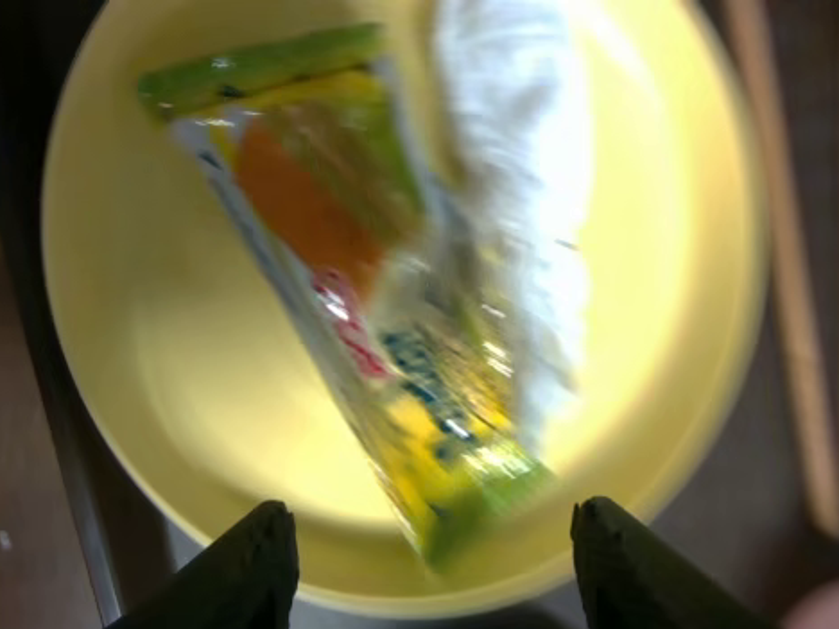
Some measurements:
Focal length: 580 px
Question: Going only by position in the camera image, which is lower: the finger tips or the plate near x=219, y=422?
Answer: The finger tips

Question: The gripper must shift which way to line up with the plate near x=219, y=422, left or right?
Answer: Left

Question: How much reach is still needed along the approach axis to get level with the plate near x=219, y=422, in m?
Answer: 0.045m

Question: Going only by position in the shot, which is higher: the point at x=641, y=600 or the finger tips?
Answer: The finger tips

